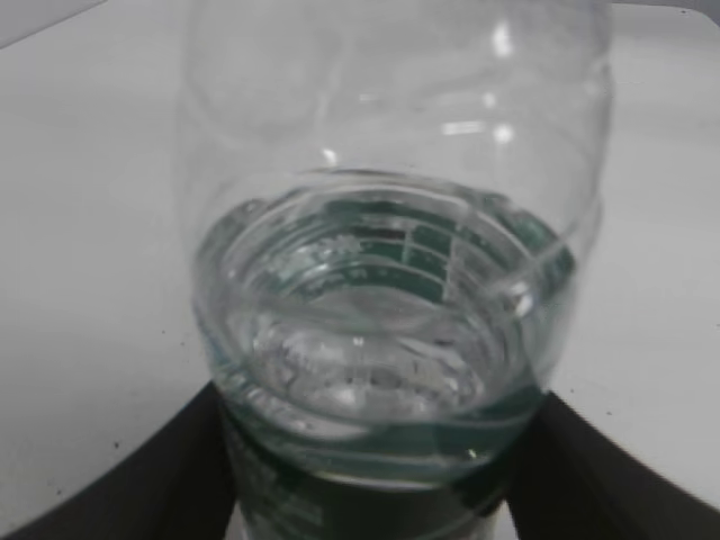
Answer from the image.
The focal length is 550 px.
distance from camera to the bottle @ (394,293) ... 19.8 cm
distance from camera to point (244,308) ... 19.9 cm
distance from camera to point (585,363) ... 18.0 cm
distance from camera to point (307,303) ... 19.4 cm
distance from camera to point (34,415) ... 16.4 cm
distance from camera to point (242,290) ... 20.9 cm
